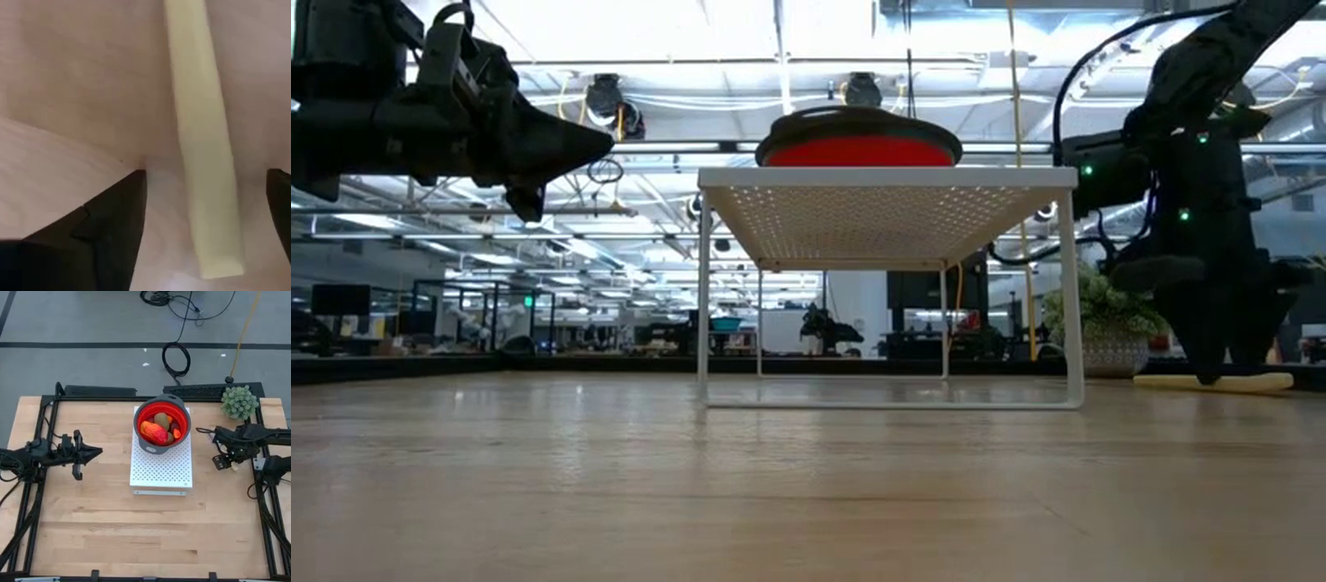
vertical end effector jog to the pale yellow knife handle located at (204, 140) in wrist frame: 1.6cm up
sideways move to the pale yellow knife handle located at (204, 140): 0.1cm left
